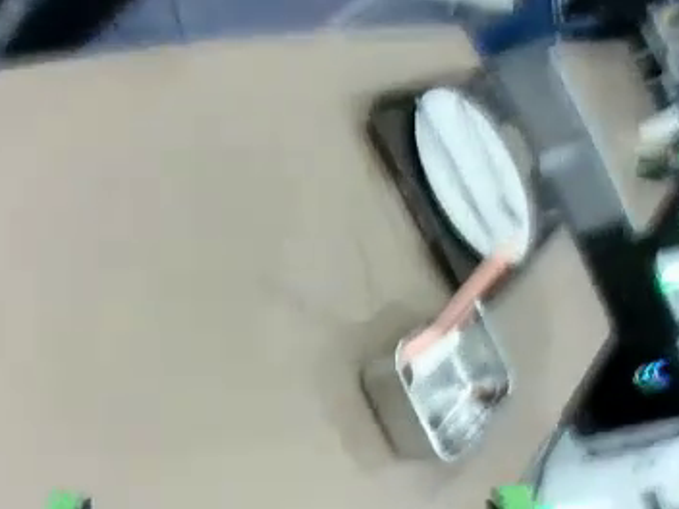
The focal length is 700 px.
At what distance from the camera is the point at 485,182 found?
97.0 cm

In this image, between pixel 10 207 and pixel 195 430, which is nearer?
pixel 10 207

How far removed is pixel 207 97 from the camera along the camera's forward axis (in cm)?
65.3

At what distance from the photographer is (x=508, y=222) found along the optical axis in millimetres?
972

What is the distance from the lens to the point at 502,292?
0.93m

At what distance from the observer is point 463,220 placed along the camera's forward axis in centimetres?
87.2

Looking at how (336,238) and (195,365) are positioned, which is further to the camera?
(336,238)

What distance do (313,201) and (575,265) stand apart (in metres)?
0.63

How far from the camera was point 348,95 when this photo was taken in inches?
32.73

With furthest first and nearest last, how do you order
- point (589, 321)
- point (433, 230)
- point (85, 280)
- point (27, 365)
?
point (589, 321) > point (433, 230) > point (85, 280) > point (27, 365)

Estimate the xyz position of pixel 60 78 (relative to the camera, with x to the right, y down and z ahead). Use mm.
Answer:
(-226, -149, 534)

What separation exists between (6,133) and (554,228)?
877 mm

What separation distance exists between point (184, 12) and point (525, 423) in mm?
1670

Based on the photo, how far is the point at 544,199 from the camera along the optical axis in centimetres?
113.6

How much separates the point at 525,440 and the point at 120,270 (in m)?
0.56

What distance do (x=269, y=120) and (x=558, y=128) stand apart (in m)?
1.56

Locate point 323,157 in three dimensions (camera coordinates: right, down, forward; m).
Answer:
(-0.017, -0.104, 0.746)

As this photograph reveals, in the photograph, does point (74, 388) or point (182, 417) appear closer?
point (74, 388)

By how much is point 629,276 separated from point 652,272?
0.08 metres

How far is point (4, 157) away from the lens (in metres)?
0.47

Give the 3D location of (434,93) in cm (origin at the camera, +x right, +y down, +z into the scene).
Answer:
(13.5, -22.6, 96.1)

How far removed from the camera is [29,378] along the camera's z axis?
1.403 ft

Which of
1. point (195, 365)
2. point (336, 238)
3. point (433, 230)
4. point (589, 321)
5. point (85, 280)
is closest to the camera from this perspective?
point (85, 280)
